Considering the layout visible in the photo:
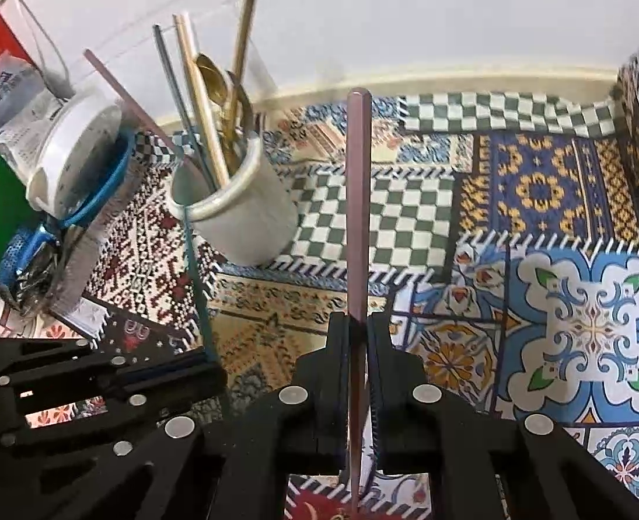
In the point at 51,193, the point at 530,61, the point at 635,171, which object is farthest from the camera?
the point at 51,193

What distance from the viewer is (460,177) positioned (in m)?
0.290

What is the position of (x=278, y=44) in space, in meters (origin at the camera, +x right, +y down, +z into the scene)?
(-0.050, -0.231, 0.339)

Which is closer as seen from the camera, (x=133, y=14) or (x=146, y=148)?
(x=133, y=14)

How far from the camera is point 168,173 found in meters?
0.470

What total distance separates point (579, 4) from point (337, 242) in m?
0.317

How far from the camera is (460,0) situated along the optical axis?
0.792 feet

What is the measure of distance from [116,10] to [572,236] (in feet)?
1.796

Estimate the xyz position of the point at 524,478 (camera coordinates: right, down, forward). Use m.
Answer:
(0.040, 0.046, 0.055)

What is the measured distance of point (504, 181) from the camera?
0.892ft

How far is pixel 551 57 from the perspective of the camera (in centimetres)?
25.6

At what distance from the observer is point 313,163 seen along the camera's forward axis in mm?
361

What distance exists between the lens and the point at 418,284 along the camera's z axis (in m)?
0.257

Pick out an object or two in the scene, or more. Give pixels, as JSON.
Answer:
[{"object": "pink chopstick", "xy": [358, 199]}]

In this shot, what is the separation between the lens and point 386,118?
0.347 meters

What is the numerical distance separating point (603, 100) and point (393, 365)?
0.360 metres

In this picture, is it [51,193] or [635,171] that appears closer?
[635,171]

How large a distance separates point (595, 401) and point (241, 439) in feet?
0.729
